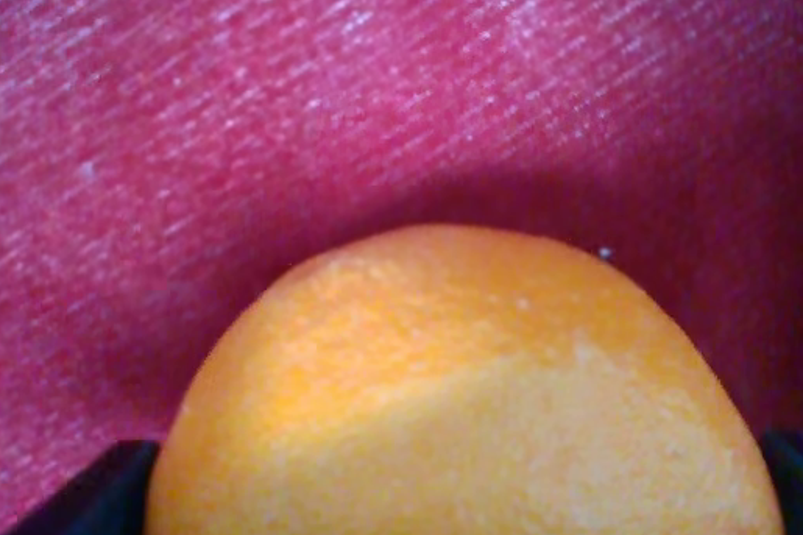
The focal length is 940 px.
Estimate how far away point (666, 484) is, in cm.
8.4
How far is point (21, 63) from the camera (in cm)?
11.2
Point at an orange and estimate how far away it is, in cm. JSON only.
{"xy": [465, 439], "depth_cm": 8.3}
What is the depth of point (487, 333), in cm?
8.7
